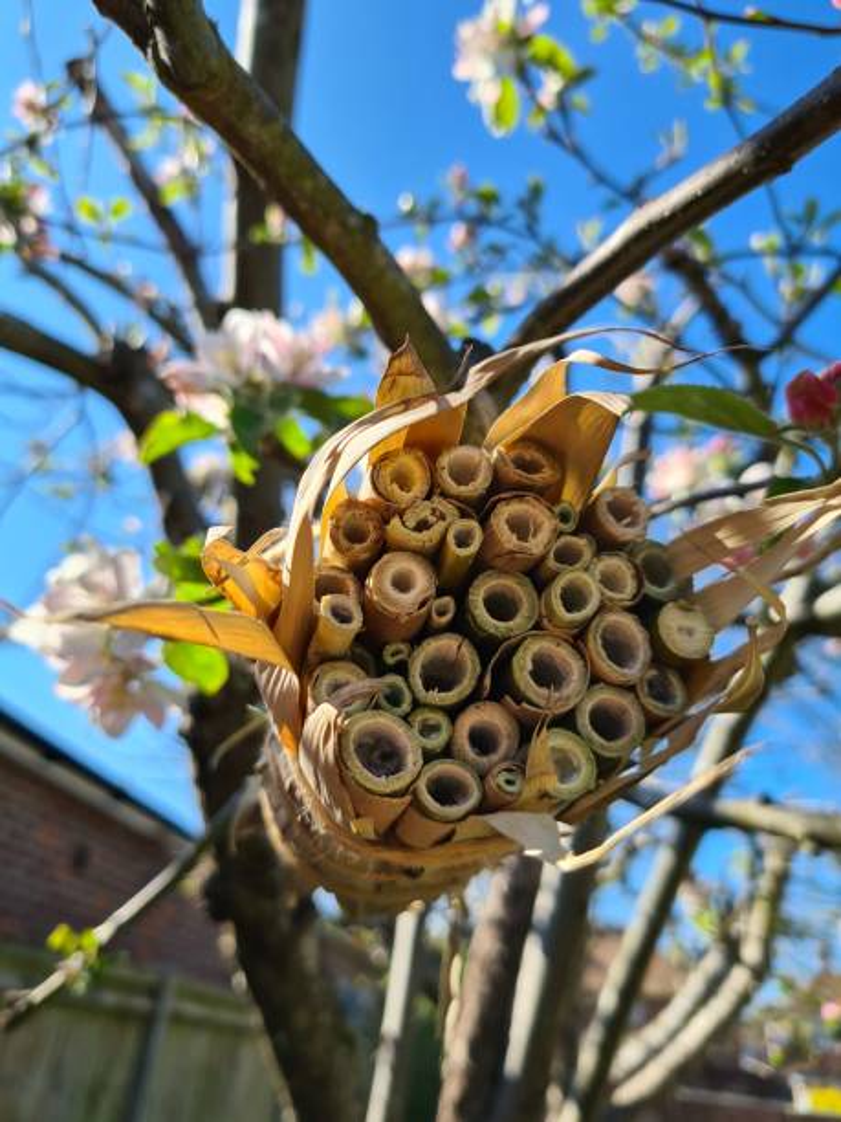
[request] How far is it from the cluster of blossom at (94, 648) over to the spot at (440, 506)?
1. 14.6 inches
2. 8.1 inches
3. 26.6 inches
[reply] 2. 8.1 inches
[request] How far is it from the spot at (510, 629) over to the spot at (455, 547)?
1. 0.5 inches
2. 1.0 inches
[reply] 2. 1.0 inches
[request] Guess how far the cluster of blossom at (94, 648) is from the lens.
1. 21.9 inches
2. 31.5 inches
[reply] 1. 21.9 inches
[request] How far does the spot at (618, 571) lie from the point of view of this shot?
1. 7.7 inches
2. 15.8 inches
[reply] 2. 15.8 inches
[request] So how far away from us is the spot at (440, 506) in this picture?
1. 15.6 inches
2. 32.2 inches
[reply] 1. 15.6 inches
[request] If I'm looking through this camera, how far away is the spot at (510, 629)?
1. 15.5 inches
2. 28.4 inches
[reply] 1. 15.5 inches
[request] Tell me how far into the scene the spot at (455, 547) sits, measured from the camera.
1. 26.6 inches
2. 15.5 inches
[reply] 2. 15.5 inches
